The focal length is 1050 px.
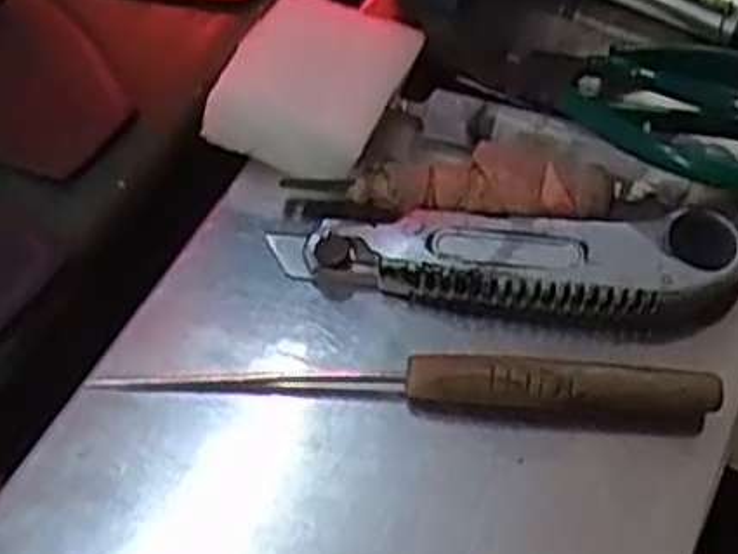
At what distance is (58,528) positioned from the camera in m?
0.320

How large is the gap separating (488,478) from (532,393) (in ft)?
0.100

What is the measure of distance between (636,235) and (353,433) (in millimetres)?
121

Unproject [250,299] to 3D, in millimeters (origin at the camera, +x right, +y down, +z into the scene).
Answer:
(-41, 8, 371)

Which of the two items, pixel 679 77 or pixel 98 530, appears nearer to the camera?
pixel 98 530

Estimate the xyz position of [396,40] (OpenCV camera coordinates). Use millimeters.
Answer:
(11, -91, 406)

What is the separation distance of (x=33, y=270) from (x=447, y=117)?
0.162m

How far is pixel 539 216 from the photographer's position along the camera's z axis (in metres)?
0.366

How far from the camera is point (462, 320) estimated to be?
1.210 ft

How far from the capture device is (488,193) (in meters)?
0.370

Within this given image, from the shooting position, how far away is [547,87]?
1.351 ft

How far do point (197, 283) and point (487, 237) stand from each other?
0.342 ft

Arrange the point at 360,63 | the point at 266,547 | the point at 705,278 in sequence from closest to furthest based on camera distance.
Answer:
1. the point at 266,547
2. the point at 705,278
3. the point at 360,63

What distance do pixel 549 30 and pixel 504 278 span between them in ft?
0.640

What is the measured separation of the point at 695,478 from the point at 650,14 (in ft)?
0.725

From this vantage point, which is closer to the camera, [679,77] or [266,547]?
[266,547]

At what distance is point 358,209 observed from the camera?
38.6cm

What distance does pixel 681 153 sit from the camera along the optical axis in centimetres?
36.2

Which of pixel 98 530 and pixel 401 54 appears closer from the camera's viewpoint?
pixel 98 530

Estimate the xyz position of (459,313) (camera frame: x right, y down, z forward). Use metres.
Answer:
(0.032, 0.013, 0.367)

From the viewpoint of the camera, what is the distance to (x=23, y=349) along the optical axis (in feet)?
1.230

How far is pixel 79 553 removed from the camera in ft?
1.040

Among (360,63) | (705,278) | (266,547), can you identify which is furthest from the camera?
(360,63)
